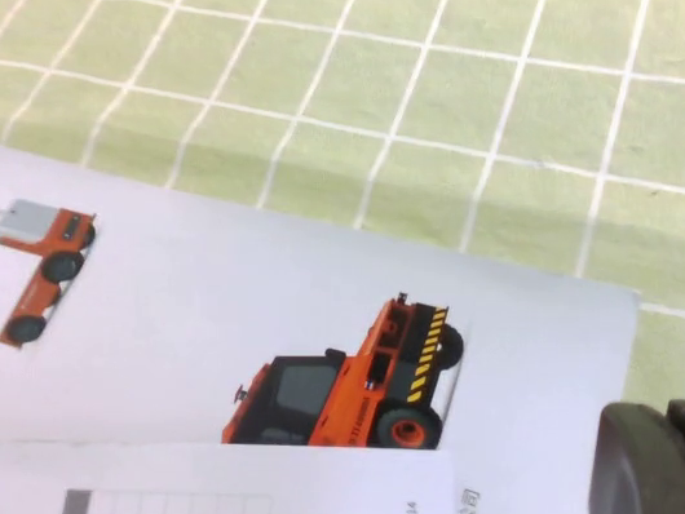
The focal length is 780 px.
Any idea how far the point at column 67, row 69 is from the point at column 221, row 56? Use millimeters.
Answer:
80 mm
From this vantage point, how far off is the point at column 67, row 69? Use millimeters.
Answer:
399 mm
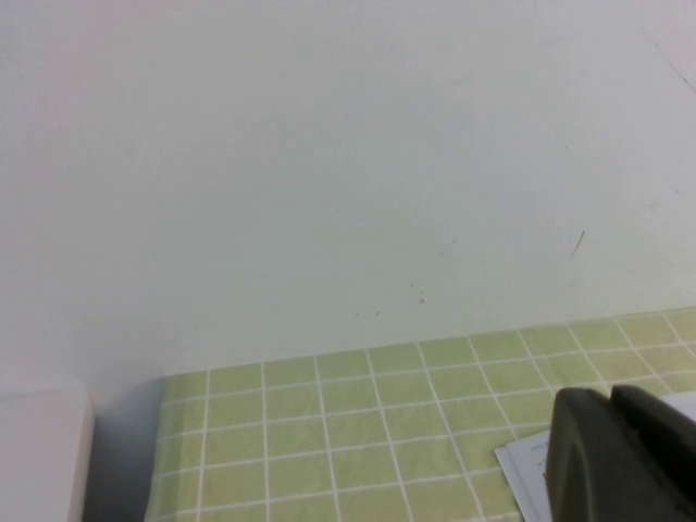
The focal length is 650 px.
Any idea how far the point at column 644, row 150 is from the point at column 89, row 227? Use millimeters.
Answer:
471 mm
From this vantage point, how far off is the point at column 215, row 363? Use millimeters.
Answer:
619 mm
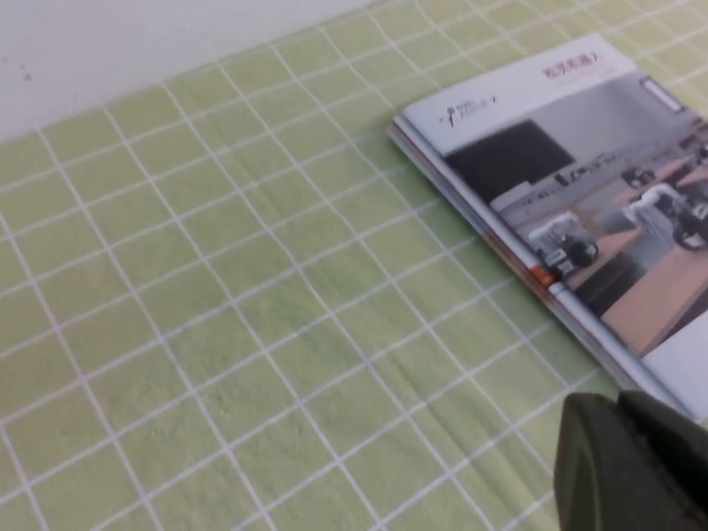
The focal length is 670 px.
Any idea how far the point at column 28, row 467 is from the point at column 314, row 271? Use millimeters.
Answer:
212 mm
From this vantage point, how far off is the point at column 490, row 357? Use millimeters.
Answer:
438 mm
